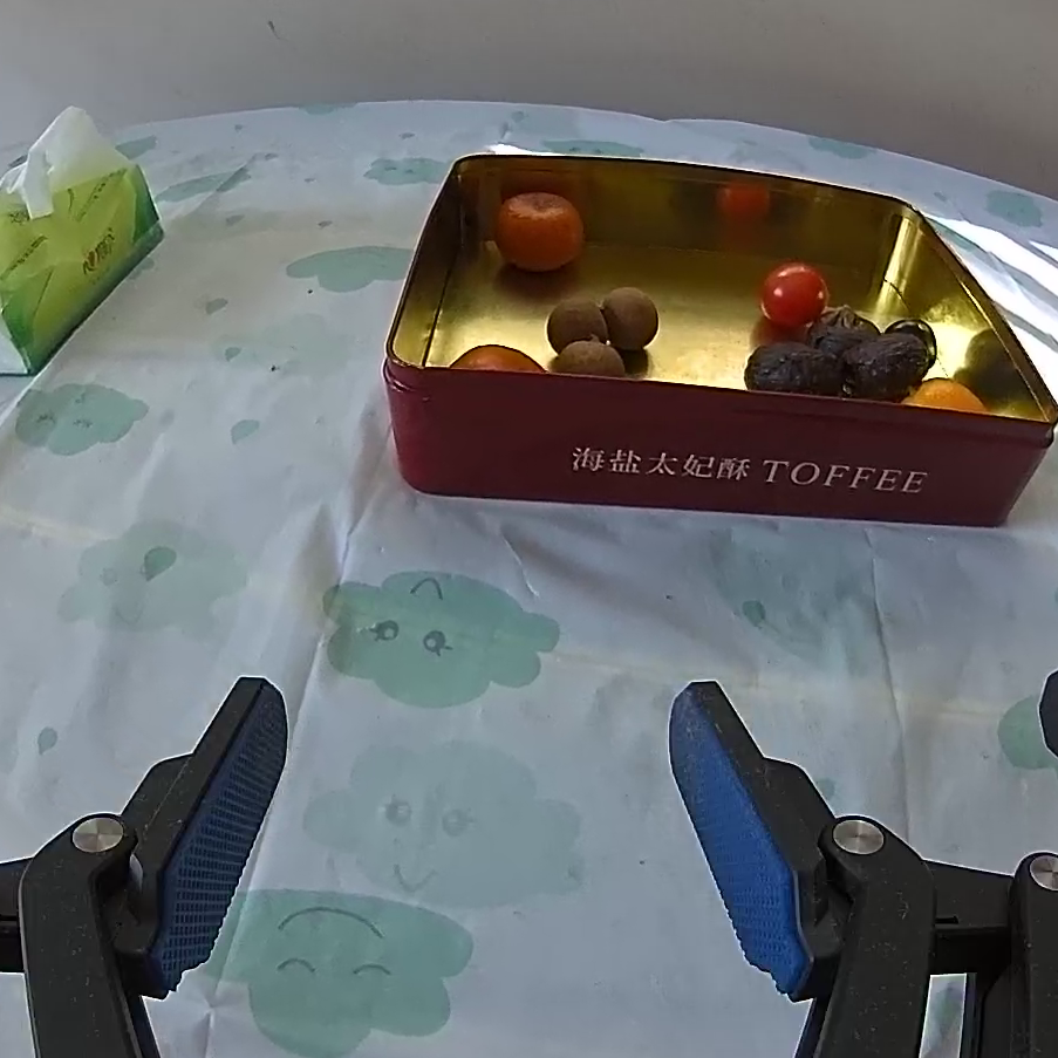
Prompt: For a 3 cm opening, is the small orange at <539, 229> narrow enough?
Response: no

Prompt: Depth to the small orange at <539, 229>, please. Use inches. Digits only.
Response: 12.4

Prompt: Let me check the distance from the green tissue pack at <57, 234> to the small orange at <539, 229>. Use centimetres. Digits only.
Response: 24.4

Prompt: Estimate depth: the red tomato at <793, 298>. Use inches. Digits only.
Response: 11.2

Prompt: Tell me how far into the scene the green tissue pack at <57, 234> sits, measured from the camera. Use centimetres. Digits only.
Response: 30.7

